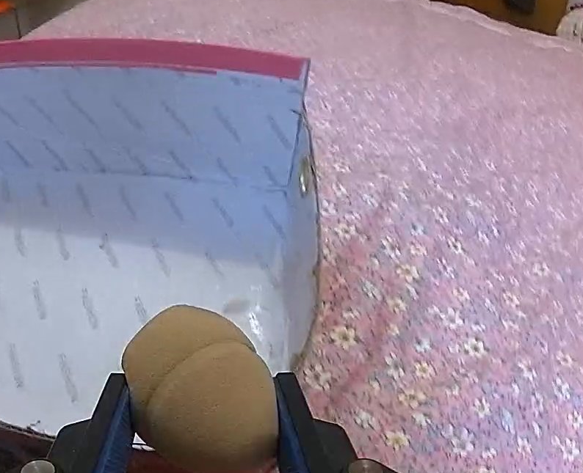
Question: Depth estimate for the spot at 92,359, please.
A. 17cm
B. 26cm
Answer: A. 17cm

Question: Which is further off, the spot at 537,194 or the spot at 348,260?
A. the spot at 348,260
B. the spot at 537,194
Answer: B. the spot at 537,194

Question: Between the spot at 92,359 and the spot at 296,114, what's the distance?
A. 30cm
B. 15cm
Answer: B. 15cm

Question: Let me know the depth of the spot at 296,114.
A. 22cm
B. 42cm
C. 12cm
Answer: A. 22cm

